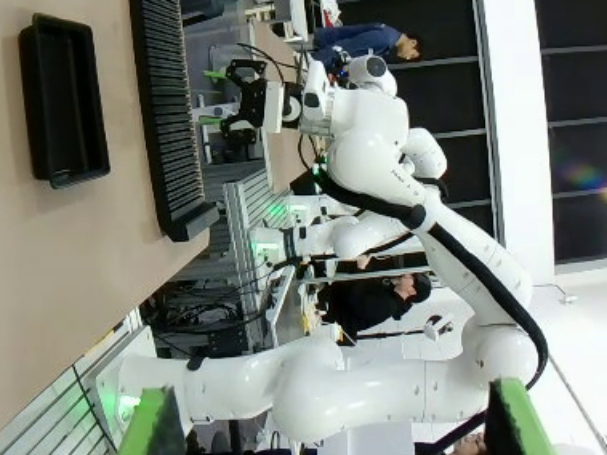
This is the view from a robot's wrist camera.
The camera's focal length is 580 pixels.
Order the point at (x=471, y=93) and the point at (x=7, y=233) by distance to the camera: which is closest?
the point at (x=7, y=233)
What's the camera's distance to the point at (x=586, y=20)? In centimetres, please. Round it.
465 cm
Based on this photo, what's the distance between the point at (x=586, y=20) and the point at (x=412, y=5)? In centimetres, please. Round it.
166 cm
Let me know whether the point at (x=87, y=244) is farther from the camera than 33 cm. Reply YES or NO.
YES
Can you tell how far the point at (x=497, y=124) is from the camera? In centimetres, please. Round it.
499 cm
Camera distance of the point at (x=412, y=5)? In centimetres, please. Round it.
509 cm
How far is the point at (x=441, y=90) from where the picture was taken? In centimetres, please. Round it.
526 cm
